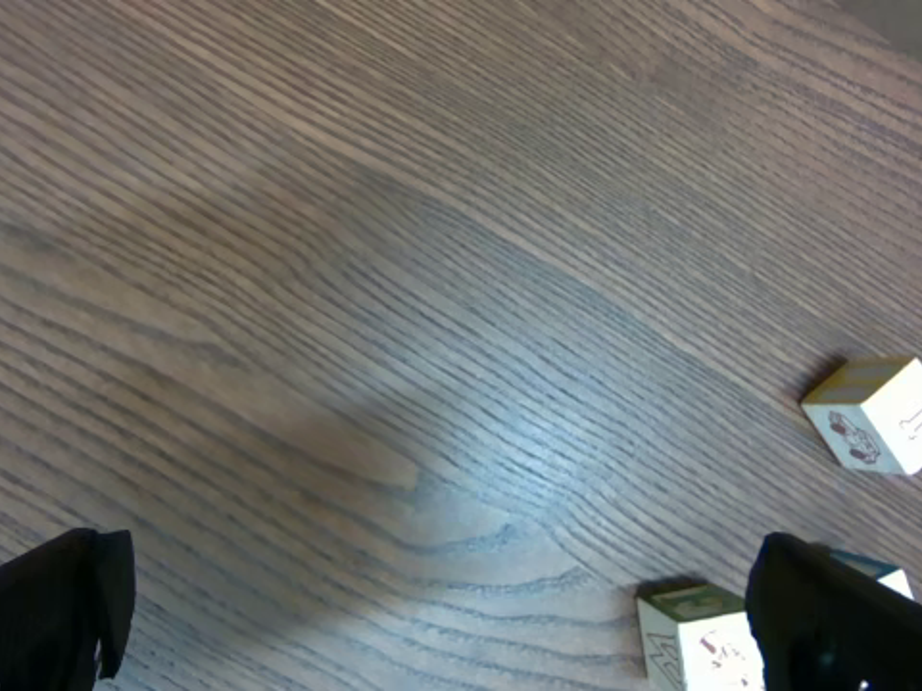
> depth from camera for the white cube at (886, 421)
The camera is 213 mm from the white cube at (886, 421).
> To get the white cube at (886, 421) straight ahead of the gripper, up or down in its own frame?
In the gripper's frame, the vertical direction toward the white cube at (886, 421) is down.
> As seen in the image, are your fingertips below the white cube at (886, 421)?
Yes.
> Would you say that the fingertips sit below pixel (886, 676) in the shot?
No.
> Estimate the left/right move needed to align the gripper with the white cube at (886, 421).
About 162 mm right, I think.
